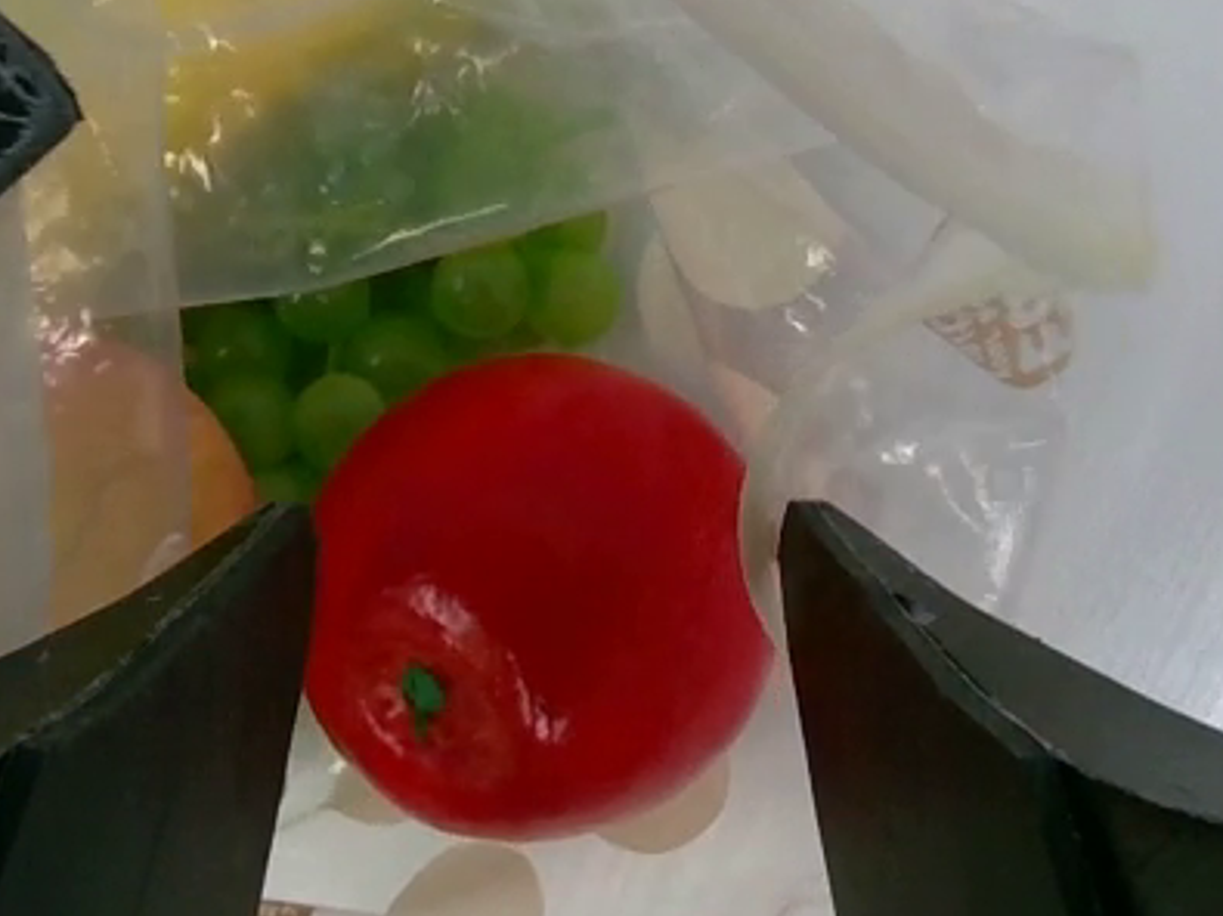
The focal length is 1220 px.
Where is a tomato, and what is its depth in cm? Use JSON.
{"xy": [537, 654], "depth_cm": 16.5}
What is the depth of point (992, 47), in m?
0.231
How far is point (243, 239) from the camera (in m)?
0.226
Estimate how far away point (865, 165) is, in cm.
23.2
